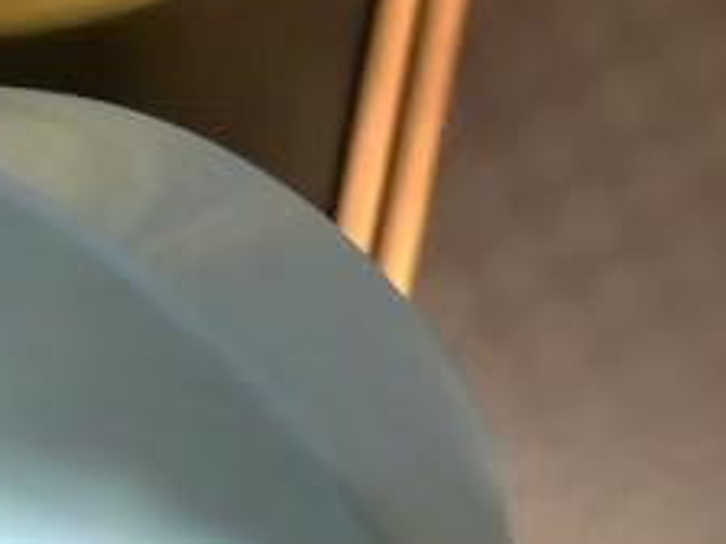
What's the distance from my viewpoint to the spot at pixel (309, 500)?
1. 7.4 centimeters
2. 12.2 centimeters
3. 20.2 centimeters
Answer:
2. 12.2 centimeters
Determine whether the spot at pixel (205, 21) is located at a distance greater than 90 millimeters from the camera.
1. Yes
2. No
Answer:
1. Yes
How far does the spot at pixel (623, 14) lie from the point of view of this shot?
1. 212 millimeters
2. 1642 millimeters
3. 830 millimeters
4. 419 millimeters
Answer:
1. 212 millimeters
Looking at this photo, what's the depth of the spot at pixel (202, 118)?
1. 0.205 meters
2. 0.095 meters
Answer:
1. 0.205 meters
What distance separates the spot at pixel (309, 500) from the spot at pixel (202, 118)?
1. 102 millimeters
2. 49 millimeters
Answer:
1. 102 millimeters
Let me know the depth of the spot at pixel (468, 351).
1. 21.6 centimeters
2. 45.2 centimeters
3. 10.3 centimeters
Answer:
1. 21.6 centimeters
